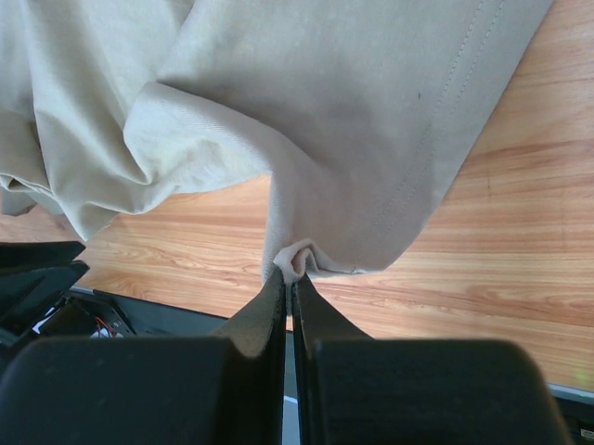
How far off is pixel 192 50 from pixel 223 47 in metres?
0.018

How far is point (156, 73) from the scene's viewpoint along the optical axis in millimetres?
221

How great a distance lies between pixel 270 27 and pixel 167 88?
7.8 cm

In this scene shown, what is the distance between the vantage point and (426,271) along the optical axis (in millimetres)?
219

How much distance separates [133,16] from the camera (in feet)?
0.671

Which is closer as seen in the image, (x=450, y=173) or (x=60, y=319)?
(x=450, y=173)

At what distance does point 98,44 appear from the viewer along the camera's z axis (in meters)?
0.227

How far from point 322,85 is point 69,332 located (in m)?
0.531

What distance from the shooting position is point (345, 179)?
200mm

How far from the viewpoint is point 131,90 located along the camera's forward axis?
9.40 inches

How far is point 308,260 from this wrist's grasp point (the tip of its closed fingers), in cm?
1.3

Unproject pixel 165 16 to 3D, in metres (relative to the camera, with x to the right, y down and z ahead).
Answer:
(-0.070, -0.113, 0.195)

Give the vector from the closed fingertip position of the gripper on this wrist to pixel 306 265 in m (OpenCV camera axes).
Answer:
(0.007, 0.000, 0.011)

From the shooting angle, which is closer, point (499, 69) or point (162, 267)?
point (499, 69)

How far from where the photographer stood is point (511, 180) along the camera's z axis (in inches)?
6.46

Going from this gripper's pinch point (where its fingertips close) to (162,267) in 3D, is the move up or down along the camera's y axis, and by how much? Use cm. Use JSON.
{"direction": "down", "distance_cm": 2.9}

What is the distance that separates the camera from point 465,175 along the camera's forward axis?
0.173 m

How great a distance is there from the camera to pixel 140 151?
0.252m

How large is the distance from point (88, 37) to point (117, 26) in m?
0.028

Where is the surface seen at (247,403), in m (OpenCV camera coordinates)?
(-0.006, 0.022, 0.044)

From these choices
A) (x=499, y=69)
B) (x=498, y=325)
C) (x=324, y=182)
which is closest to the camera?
(x=499, y=69)

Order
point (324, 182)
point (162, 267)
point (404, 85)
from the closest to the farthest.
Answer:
point (404, 85) < point (324, 182) < point (162, 267)

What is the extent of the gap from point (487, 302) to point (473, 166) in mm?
91

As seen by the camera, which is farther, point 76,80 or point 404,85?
point 76,80

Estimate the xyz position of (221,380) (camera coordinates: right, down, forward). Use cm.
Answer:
(-0.6, 1.4, 3.2)

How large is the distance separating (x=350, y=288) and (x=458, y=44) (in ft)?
0.560

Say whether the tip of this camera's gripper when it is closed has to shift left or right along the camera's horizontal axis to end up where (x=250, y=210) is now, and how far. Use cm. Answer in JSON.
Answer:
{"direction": "left", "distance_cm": 3.0}
